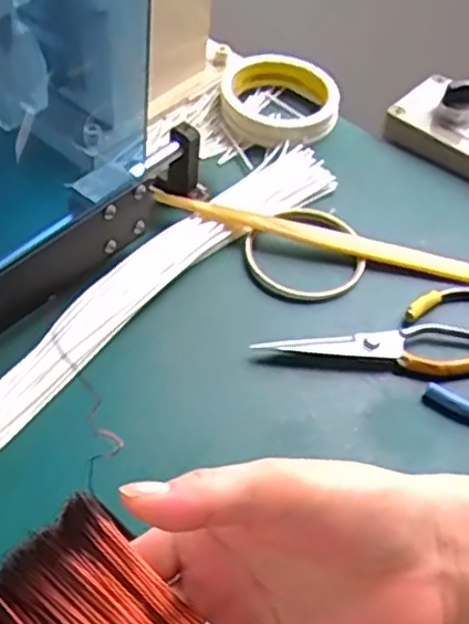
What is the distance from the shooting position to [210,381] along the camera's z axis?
45.4 cm

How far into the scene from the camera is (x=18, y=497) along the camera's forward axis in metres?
0.39

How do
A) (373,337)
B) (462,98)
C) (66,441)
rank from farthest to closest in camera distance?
1. (462,98)
2. (373,337)
3. (66,441)

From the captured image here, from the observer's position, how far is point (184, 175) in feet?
1.79

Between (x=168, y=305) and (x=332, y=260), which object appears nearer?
(x=168, y=305)

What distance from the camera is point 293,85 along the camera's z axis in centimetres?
66.5

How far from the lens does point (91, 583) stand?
0.812ft

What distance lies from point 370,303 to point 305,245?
2.43 inches

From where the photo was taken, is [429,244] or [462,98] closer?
[429,244]

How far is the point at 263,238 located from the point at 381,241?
82 mm

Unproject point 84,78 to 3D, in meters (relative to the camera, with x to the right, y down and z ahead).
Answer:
(-0.115, -0.175, 0.571)

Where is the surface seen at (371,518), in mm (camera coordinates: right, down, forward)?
(43, 65, 228)

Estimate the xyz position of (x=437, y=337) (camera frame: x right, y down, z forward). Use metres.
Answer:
(0.131, 0.018, 0.493)

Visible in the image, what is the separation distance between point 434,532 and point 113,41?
1.359 ft

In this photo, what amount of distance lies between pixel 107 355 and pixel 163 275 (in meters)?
0.07

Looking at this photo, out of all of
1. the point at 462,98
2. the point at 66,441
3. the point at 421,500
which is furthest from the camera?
the point at 462,98

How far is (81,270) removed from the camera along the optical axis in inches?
18.71

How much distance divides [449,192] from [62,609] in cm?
47.0

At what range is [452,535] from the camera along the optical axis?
9.39 inches

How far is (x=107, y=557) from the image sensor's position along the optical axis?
25.2 centimetres

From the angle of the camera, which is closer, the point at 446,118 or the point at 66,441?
the point at 66,441

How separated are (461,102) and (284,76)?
5.75 inches

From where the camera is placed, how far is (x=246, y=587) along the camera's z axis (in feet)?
0.81
